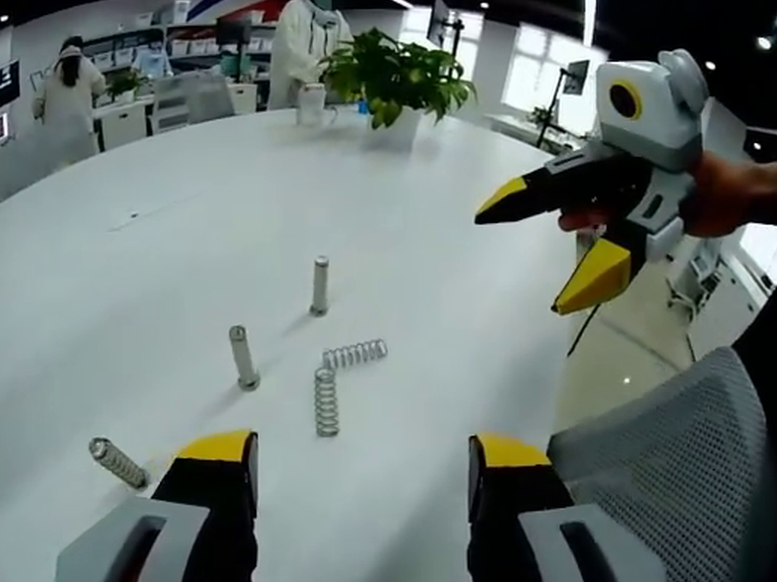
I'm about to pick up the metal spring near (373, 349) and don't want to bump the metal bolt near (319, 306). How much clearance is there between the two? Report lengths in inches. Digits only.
1.8

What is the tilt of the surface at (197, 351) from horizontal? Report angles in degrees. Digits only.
0

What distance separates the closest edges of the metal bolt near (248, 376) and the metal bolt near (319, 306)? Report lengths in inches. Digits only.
3.4

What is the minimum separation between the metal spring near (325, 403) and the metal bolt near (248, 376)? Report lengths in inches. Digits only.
1.7

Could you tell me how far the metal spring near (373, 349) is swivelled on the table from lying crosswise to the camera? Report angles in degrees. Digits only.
25

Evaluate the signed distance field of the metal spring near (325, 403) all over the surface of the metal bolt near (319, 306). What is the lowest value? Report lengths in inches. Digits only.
2.5

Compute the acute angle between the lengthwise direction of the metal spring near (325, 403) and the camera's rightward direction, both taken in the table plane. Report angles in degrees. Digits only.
80

